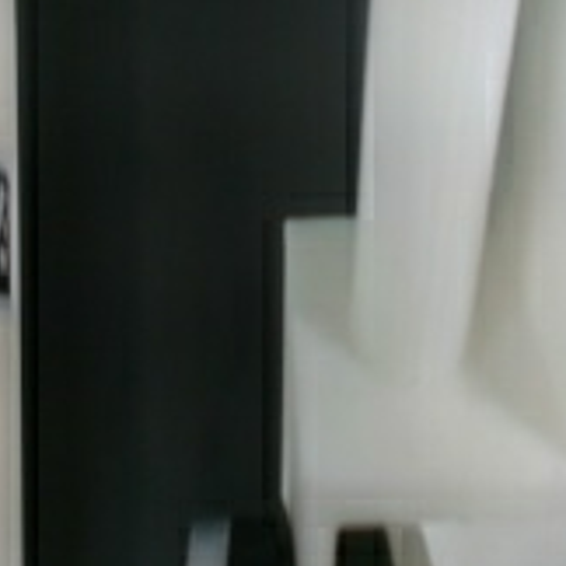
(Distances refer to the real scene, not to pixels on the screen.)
Input: What is the distance between the spot at pixel (x=92, y=298) and the spot at pixel (x=141, y=344), measured point to point?
Output: 1.6 cm
Input: I'd like the distance from the camera to the spot at pixel (x=151, y=483).
Output: 16.6 cm
Input: How far does the spot at pixel (x=8, y=497) lie from the point of view of this shot?
Output: 14.7 cm
Input: How far away from the viewer does the spot at pixel (x=36, y=529) sit?
Output: 16.2 cm
Input: What is the depth value of the spot at pixel (x=141, y=344)?
Output: 16.7 cm
Input: Range to the spot at pixel (x=190, y=19)?
Output: 17.2 cm
Input: Depth estimate for the spot at pixel (x=260, y=113), please.
Output: 17.4 cm
